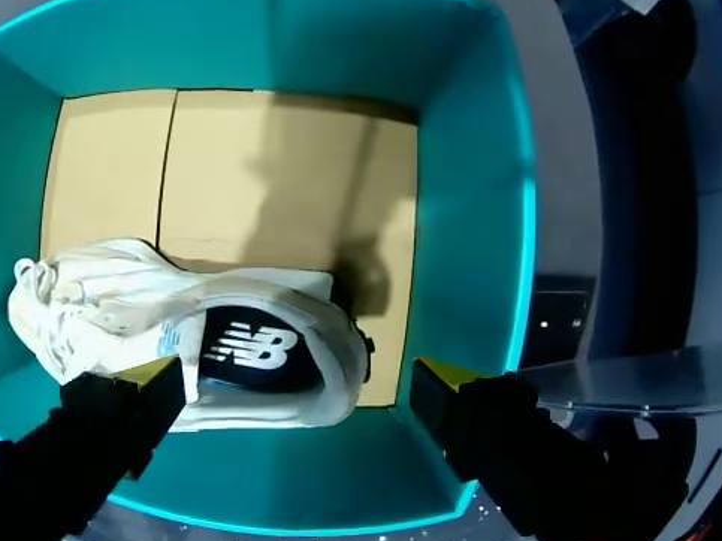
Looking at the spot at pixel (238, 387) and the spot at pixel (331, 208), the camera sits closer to the spot at pixel (238, 387).
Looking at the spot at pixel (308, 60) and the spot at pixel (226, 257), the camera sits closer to the spot at pixel (308, 60).
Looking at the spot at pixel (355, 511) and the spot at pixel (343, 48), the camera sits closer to the spot at pixel (355, 511).
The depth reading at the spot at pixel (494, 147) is 15.3 centimetres.
